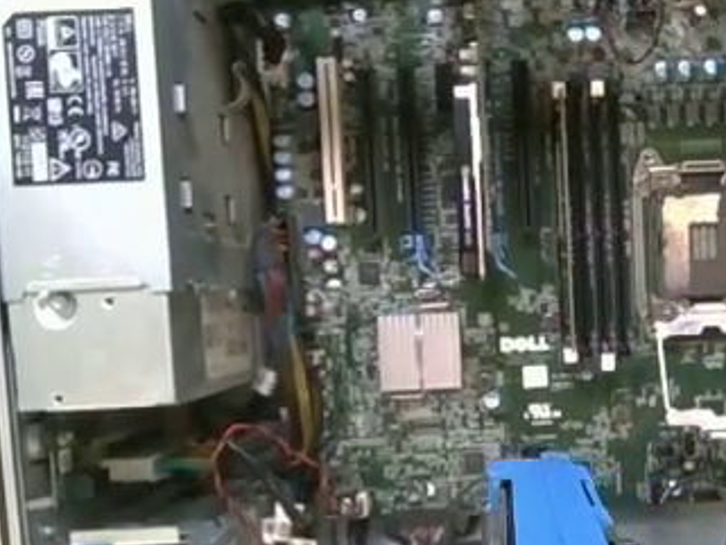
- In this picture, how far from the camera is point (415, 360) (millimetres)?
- Approx. 477 millimetres.
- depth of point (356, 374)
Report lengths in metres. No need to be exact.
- Approx. 0.49 metres.
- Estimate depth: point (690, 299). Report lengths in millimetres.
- Approx. 462 millimetres.
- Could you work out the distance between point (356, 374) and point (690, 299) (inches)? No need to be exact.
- Approx. 7 inches.
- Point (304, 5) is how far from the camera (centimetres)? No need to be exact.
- Approx. 50 centimetres.
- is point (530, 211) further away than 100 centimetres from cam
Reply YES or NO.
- NO.
